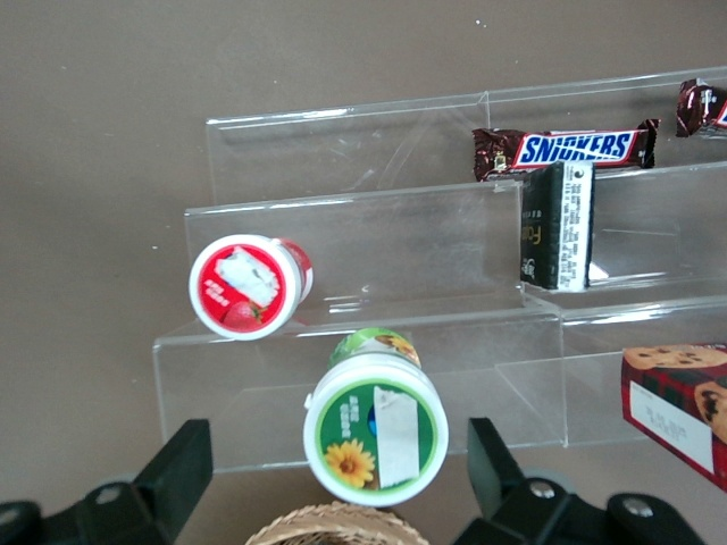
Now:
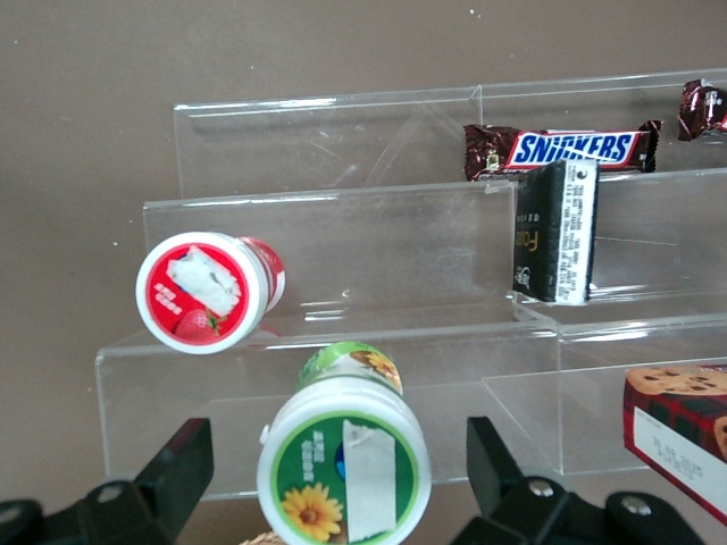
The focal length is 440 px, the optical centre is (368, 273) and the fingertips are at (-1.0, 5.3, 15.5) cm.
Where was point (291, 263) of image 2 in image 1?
[317, 261]
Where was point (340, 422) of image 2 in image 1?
[372, 388]
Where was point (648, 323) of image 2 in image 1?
[644, 306]
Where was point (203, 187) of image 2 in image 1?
[234, 194]
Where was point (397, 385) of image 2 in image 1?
[417, 363]
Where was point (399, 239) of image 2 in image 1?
[415, 236]
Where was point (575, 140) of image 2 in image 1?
[577, 140]
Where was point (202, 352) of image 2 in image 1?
[247, 338]
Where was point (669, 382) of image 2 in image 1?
[660, 357]
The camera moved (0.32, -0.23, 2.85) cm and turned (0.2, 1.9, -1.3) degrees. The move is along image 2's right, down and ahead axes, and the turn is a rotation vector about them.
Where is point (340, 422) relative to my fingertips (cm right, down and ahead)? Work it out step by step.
Match in image 1: (372, 388)
Lens distortion: small
Corrected for the turn = (372, 388) rotated by (-0.2, -1.9, 1.3) degrees = (355, 390)
Shift in y = 390 - 422 = -32 px
Pixels from centre = 390 - 273 = 117 px
Depth = (focal length * move down - pixels from centre * move ahead) / shift = (440 * (-0.23) - 117 * 2.85) / (-32) = (-101.2 - 333.45) / (-32) = -434.65 / (-32) = 13.6 cm
Right of the camera = (x - centre x) * depth / focal length = (340 - 368) * 13.6 / 440 = -0.9 cm
Down from the camera = (y - centre y) * depth / focal length = (422 - 273) * 13.6 / 440 = 4.6 cm
From the fingertips = (right, down, depth) - fingertips = (-0.9, 4.6, 13.6) - (-1.0, 5.3, 15.5) = (0.1, -0.7, -1.9) cm
Is that point where the fingertips would close? yes
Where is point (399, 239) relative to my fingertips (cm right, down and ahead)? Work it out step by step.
Match in image 1: (415, 236)
Lens distortion: small
Corrected for the turn = (415, 236) rotated by (-0.2, -1.9, 1.3) degrees = (401, 239)
Shift in x = 401 - 399 = 2 px, too small to triangulate
Estimated depth ~ 33.2 cm
Right of the camera = (x - centre x) * depth / focal length = (399 - 368) * 33.2 / 440 = 2.3 cm
Down from the camera = (y - centre y) * depth / focal length = (239 - 273) * 33.2 / 440 = -2.6 cm
From the fingertips = (right, down, depth) - fingertips = (2.3, -2.6, 33.2) - (-1.0, 5.3, 15.5) = (3.3, -7.9, 17.7) cm
Is that point where the fingertips would close? no
